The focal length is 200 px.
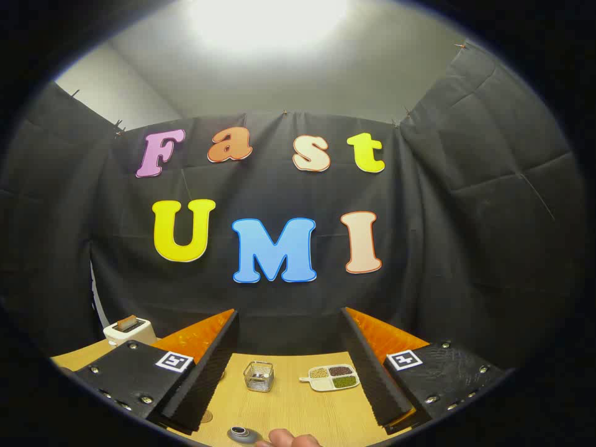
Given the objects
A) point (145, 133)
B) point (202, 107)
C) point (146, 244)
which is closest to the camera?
point (146, 244)

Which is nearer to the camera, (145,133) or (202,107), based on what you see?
(145,133)

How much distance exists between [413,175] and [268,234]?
29.35 inches

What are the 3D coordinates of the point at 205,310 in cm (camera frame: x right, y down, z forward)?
(-38.3, 41.1, 71.3)

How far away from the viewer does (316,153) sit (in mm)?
902

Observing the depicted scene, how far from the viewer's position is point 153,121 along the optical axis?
1.568 m

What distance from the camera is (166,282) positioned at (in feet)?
2.364

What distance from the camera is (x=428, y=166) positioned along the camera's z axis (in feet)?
2.417

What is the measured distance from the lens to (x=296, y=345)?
70.9 centimetres

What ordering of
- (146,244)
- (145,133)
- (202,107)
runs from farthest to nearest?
(202,107) → (145,133) → (146,244)

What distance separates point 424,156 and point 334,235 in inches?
23.52

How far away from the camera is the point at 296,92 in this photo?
5.733 ft

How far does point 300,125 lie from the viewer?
0.938 m

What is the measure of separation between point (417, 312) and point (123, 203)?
1552 mm

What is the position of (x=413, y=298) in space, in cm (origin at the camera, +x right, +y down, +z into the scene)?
(51.3, 37.2, 73.2)

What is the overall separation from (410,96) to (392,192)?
1.913 metres

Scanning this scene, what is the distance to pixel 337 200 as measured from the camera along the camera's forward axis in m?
0.855

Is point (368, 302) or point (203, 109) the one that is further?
point (203, 109)

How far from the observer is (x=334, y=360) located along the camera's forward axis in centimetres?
58.1

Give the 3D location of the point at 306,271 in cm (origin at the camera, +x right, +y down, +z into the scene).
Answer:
(3.4, 21.7, 78.0)

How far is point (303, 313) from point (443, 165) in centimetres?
89.4

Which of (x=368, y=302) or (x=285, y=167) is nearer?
(x=368, y=302)

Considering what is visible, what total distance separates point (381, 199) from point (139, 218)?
114.3cm
